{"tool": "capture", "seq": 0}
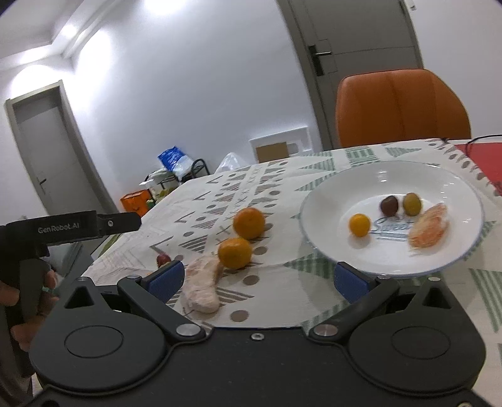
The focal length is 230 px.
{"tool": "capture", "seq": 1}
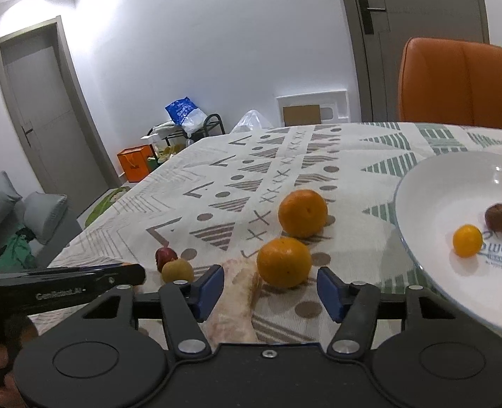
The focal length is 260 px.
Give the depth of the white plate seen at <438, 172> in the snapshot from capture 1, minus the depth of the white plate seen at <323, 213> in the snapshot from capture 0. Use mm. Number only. -69
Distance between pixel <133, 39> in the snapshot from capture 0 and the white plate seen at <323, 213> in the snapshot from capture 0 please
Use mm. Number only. 2290
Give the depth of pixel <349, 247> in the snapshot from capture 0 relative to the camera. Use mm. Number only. 228
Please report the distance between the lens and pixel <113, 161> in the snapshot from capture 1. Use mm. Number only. 2498
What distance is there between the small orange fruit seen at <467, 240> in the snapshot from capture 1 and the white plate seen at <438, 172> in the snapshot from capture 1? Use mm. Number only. 82
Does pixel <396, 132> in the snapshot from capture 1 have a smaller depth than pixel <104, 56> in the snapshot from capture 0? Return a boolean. True
